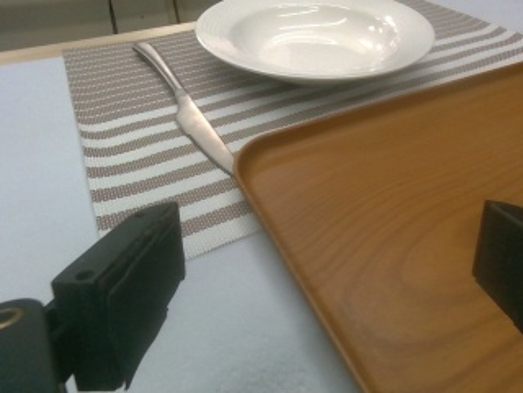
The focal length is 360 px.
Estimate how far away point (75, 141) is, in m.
0.243
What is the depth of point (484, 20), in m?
0.427
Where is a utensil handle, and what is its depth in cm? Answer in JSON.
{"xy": [143, 48], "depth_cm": 33.8}
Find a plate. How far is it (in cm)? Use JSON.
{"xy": [329, 41], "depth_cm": 35.4}
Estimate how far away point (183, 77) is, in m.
0.314
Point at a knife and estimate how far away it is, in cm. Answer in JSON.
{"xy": [196, 126], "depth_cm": 25.7}
